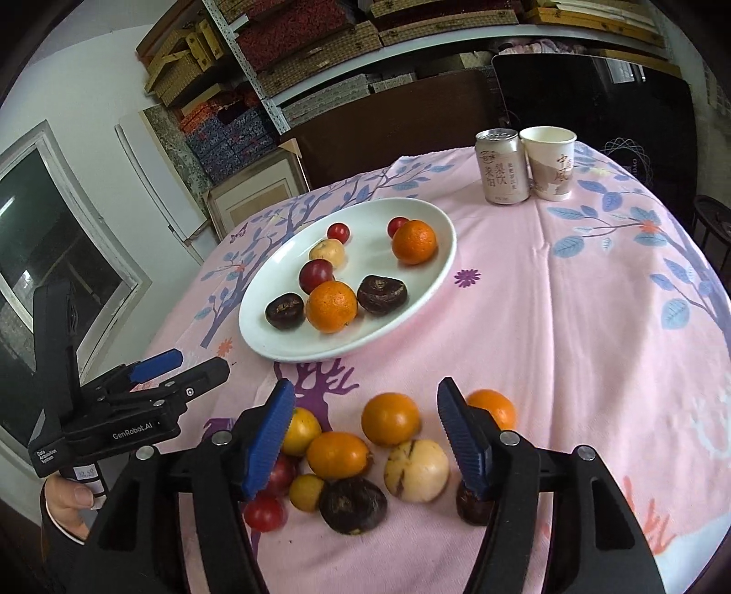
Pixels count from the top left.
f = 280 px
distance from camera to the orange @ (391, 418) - 6 inches
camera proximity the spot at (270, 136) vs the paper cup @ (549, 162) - The paper cup @ (549, 162)
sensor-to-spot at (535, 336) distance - 7 inches
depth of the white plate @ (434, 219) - 11 inches
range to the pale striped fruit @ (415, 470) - 5 inches
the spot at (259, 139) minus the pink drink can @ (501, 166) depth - 34 inches
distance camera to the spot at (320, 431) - 8 inches
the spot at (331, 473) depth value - 6 inches
